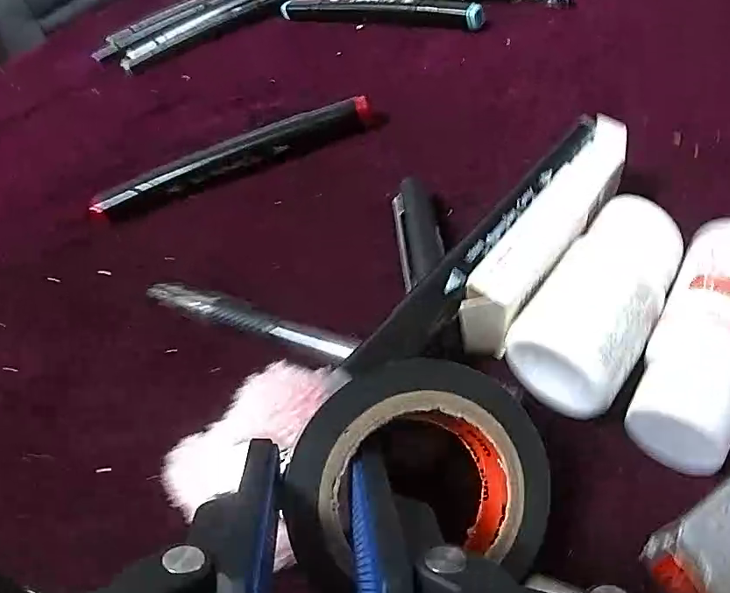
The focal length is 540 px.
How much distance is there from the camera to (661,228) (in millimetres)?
141

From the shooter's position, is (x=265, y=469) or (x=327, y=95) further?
(x=327, y=95)

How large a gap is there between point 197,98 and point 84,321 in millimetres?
168

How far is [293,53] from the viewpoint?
1.038 feet

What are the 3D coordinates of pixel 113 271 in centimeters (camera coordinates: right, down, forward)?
(-12.0, -1.3, 24.0)

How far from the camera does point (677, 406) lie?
11.2cm

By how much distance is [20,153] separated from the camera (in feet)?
1.220

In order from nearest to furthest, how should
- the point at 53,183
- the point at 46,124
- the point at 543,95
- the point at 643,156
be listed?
the point at 643,156, the point at 543,95, the point at 53,183, the point at 46,124

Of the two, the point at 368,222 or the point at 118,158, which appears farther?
the point at 118,158

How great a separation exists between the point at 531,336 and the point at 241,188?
0.162 meters

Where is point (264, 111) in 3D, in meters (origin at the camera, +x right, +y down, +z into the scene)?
(-0.054, -0.103, 0.283)

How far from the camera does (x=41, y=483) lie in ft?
0.586

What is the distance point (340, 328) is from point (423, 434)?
0.211 feet

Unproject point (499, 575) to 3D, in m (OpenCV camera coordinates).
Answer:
(0.022, 0.043, 0.074)

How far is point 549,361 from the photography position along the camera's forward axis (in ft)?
0.445

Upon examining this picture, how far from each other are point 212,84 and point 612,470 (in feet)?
1.029

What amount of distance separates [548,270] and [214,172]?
0.561ft

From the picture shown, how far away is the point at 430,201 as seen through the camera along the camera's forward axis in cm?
19.9

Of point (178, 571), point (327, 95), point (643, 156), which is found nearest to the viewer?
point (178, 571)

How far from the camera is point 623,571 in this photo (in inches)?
4.57

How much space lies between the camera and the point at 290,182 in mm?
240

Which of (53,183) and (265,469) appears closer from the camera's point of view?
(265,469)

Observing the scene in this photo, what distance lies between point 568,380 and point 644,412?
2.3 centimetres
